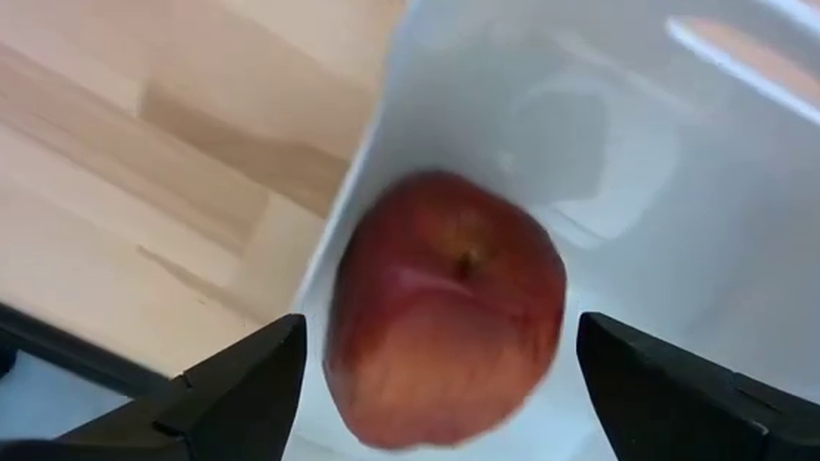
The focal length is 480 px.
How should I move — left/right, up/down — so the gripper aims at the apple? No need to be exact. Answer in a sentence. Correction is 2mm to the left and 6mm up.
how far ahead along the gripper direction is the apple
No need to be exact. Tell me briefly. About 10mm.
